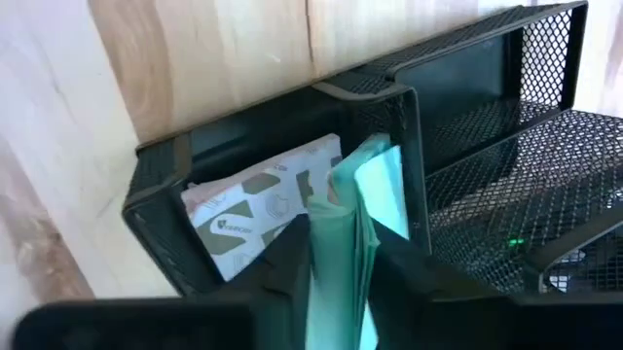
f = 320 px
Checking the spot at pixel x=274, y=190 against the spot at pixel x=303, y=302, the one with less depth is the spot at pixel x=303, y=302.
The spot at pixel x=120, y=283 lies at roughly 15.8 cm from the camera.
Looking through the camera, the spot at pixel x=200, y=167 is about 14.1 cm away.
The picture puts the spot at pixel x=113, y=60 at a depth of 12.2 cm.
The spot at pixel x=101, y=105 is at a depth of 12.6 cm.
